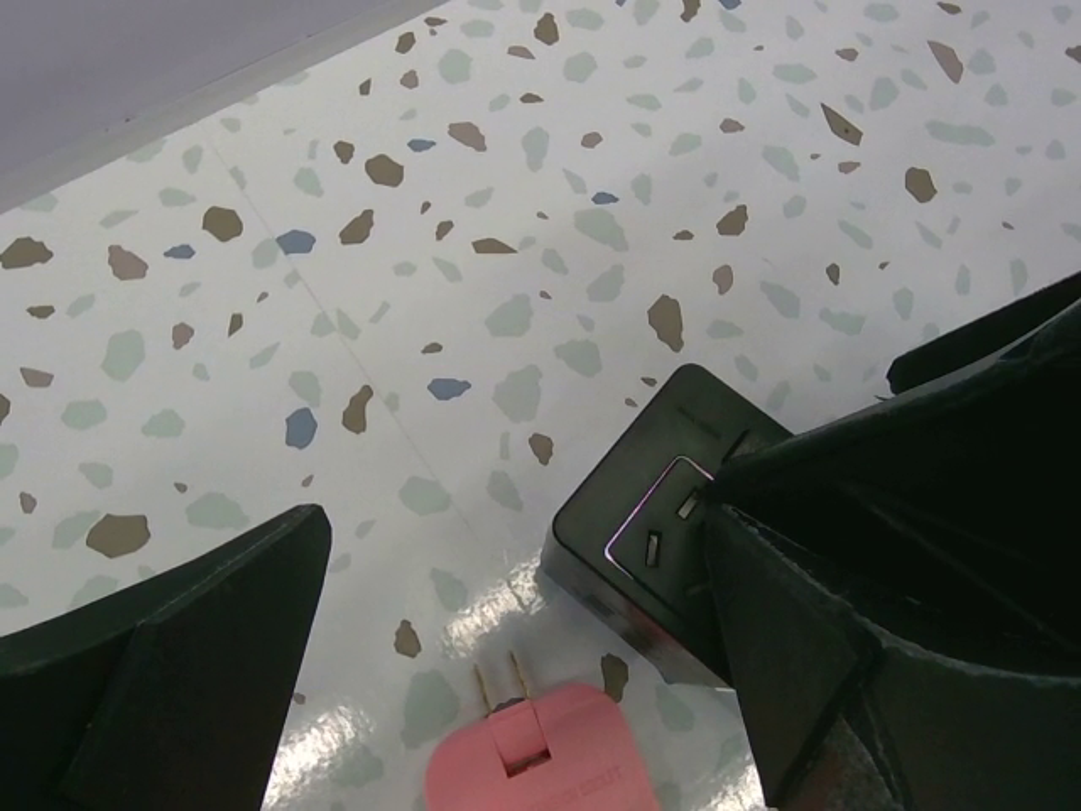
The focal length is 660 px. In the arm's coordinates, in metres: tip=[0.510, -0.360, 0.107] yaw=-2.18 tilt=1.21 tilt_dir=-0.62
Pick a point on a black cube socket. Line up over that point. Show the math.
Black cube socket: pixel (625, 544)
Going straight down, the gripper lands at: (521, 572)
Gap right in the picture ≈ 0.025 m
Gap up in the picture ≈ -0.004 m
Picture right, in the arm's axes = (cos(yaw), sin(yaw)) = (cos(-2.18), sin(-2.18)) = (-0.572, -0.820)
Picture up, in the arm's axes = (-sin(yaw), cos(yaw)) = (0.820, -0.572)
Move = gap right * picture right + gap up * picture up = 0.025 * (-0.572, -0.820) + (-0.004) * (0.820, -0.572) = (-0.018, -0.018) m
Goal = tip + move = (0.510, -0.360) + (-0.018, -0.018) = (0.492, -0.378) m
Length of the move = sqrt((-0.018)^2 + (-0.018)^2) = 0.025 m
Lined up already (within 0.02 m)? 0.025 >= 0.02, so no
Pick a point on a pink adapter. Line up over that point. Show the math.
Pink adapter: pixel (553, 752)
Going straight down, the gripper lands at: (521, 572)
Gap right in the picture ≈ 0.011 m
Gap up in the picture ≈ -0.056 m
Picture right, in the arm's axes = (cos(yaw), sin(yaw)) = (cos(-2.18), sin(-2.18)) = (-0.572, -0.820)
Picture up, in the arm's axes = (-sin(yaw), cos(yaw)) = (0.820, -0.572)
Move = gap right * picture right + gap up * picture up = 0.011 * (-0.572, -0.820) + (-0.056) * (0.820, -0.572) = (-0.052, 0.023) m
Goal = tip + move = (0.510, -0.360) + (-0.052, 0.023) = (0.458, -0.337) m
Length of the move = sqrt((-0.052)^2 + 0.023^2) = 0.057 m
Lined up already (within 0.02 m)? 0.057 >= 0.02, so no
